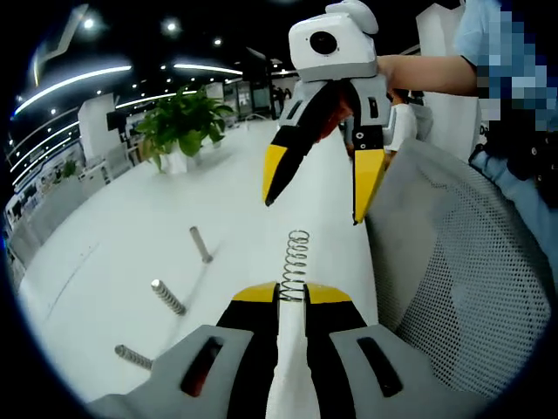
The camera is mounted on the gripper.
Looking at this photo, what's the depth of the spot at pixel (268, 236)?
Options: 11 inches | 23 inches
11 inches
Between the spot at pixel (438, 136) and the spot at pixel (227, 198), how far is it?
Options: 33 inches | 68 inches
68 inches
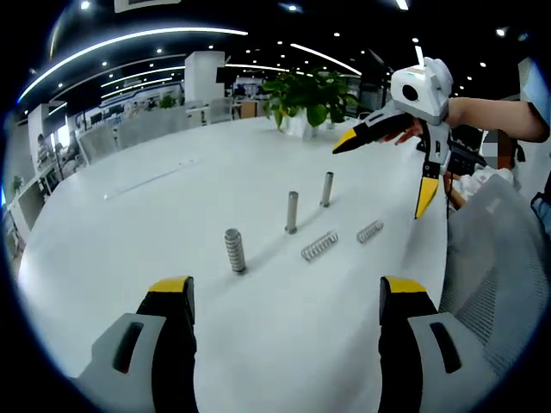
Looking at this photo, what's the depth of the sprung pin at pixel (234, 249)?
Options: 6 inches | 3 inches
6 inches
Between the sprung pin at pixel (234, 249) and the spot at pixel (352, 162), how far is it?
Options: 18 inches | 36 inches | 9 inches
18 inches
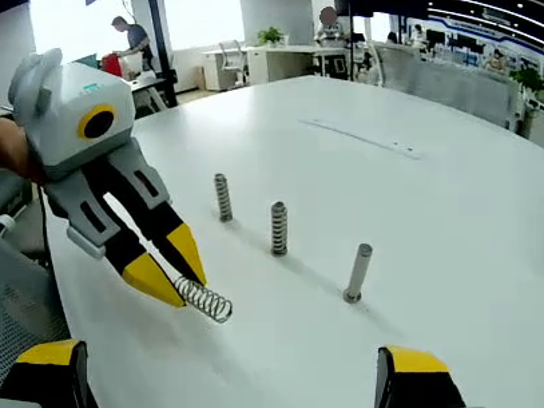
Looking at this photo, what's the depth of the spot at pixel (384, 143)?
Options: 21 inches | 61 inches | 36 inches
21 inches
Between the spring at pixel (222, 197) and the spot at pixel (384, 143), how far is it?
Options: 15 inches | 25 inches
15 inches
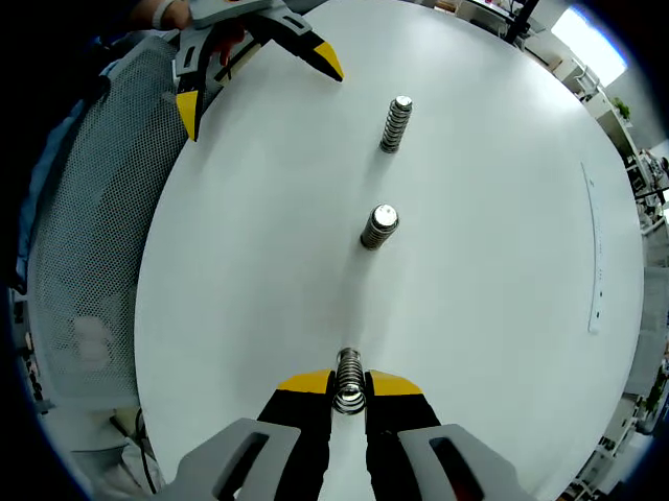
Looking at this photo, what's the depth of the spot at pixel (388, 124)? Round it.
6 inches
Between the spot at pixel (250, 186) and the spot at pixel (512, 329), how far is it?
Options: 42 inches | 11 inches | 84 inches | 21 inches
11 inches
